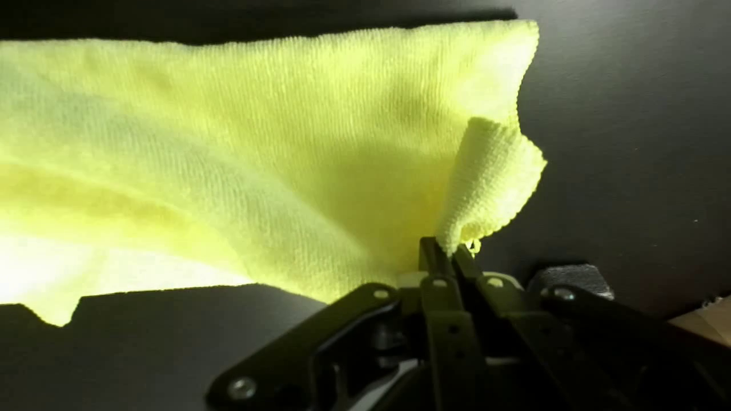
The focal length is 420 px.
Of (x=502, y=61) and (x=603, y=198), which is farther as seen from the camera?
(x=603, y=198)

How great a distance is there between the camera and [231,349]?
32.4 cm

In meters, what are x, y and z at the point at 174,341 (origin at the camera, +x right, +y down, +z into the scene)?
(-0.141, 0.098, 0.306)

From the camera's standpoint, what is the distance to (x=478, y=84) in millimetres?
193

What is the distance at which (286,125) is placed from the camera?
0.625 feet

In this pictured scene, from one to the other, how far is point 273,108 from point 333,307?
10.6 centimetres

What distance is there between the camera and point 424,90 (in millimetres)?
191

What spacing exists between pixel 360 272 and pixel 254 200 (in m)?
0.055

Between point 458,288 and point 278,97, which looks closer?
point 458,288

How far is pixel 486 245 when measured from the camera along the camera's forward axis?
295 mm

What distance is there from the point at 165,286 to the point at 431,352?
0.683ft

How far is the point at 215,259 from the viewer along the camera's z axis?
0.205m

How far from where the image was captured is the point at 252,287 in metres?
0.283

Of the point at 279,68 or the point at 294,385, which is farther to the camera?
the point at 279,68

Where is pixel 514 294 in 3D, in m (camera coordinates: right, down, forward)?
(0.043, 0.025, 0.123)

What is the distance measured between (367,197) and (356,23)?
0.078 metres

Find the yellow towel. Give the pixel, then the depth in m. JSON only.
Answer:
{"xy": [320, 131], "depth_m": 0.194}

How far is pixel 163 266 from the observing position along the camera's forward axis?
239 millimetres
